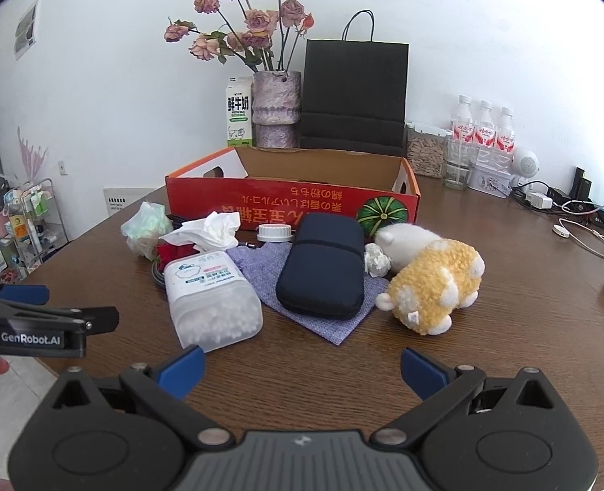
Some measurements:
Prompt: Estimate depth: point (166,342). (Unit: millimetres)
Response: 217 millimetres

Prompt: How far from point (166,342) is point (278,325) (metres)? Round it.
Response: 0.09 metres

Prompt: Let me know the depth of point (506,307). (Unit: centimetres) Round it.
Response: 26 centimetres

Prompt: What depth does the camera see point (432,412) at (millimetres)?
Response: 59 millimetres

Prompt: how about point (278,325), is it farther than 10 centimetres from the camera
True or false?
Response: True

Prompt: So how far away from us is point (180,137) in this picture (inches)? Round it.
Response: 38 inches

